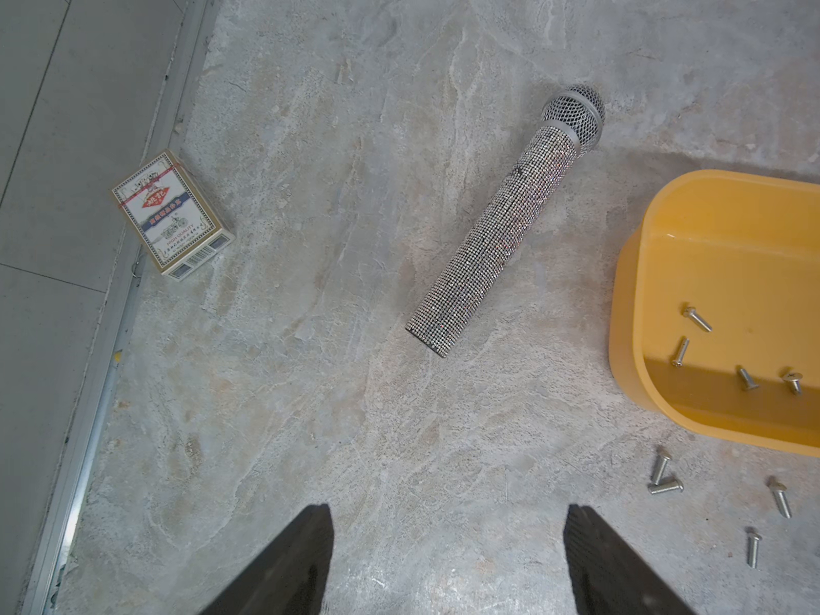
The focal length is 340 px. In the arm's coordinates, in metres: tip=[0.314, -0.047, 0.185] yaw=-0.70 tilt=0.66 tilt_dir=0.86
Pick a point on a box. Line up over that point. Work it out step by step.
Box: at (161, 201)
Going straight down, the gripper lands at: (449, 436)
Gap right in the picture ≈ -0.235 m
Gap up in the picture ≈ 0.176 m
Picture right, in the arm's axes = (cos(yaw), sin(yaw)) = (cos(-0.70), sin(-0.70)) = (0.765, -0.644)
Picture up, in the arm's axes = (-sin(yaw), cos(yaw)) = (0.644, 0.765)
Move = gap right × picture right + gap up × picture up = -0.235 × (0.765, -0.644) + 0.176 × (0.644, 0.765) = (-0.066, 0.286) m
Target = tip + move = (0.314, -0.047) + (-0.066, 0.286) = (0.248, 0.239) m
Distance to move = √((-0.066)² + 0.286²) = 0.294 m
Already lined up (within 0.02 m)? 0.294 ≥ 0.02, so no
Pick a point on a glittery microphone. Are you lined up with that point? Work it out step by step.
Glittery microphone: at (568, 135)
Going straight down, the gripper lands at: (449, 436)
Gap right in the picture ≈ 0.090 m
Gap up in the picture ≈ 0.210 m
Picture right, in the arm's axes = (cos(yaw), sin(yaw)) = (cos(-0.70), sin(-0.70)) = (0.765, -0.644)
Picture up, in the arm's axes = (-sin(yaw), cos(yaw)) = (0.644, 0.765)
Move = gap right × picture right + gap up × picture up = 0.090 × (0.765, -0.644) + 0.210 × (0.644, 0.765) = (0.204, 0.103) m
Target = tip + move = (0.314, -0.047) + (0.204, 0.103) = (0.518, 0.056) m
Distance to move = √(0.204² + 0.103²) = 0.229 m
Lined up (within 0.02 m)? 0.229 ≥ 0.02, so no
